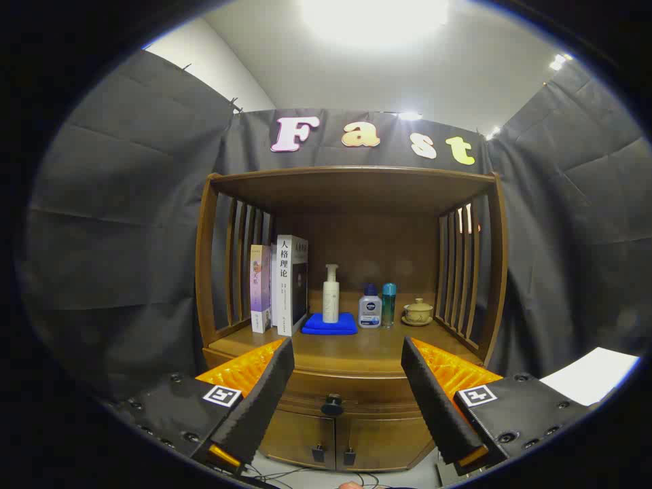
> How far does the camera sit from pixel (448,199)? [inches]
About 17.4 in
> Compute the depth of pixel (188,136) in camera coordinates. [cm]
About 91.7 cm
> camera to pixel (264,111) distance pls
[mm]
About 1373 mm
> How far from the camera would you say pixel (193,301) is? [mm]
About 821 mm
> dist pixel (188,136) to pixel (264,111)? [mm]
About 724 mm
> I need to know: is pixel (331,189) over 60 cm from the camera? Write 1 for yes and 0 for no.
0
